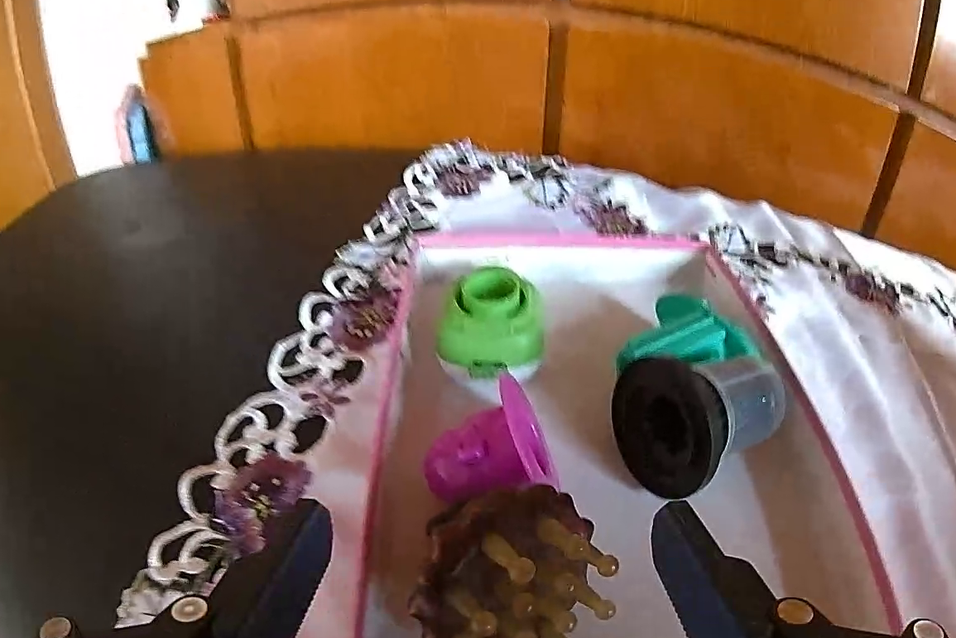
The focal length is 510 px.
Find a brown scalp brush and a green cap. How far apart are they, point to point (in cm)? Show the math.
Brown scalp brush: at (502, 585), depth ≈ 12.9 cm
Green cap: at (491, 318), depth ≈ 22.8 cm
Difference in the image plane ≈ 8.1 cm
Depth difference = 22.8 − 12.9 = 9.9 cm
Straight-line distance = √(difference in the image plane² + depth difference²) = √(8.1² + 9.9²) = 12.8 cm
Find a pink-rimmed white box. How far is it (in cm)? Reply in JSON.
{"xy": [378, 469], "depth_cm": 18.4}
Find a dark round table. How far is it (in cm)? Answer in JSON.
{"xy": [79, 326], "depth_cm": 29.5}
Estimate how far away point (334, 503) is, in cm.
20.1
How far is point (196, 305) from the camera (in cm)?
30.7
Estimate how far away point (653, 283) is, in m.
0.309
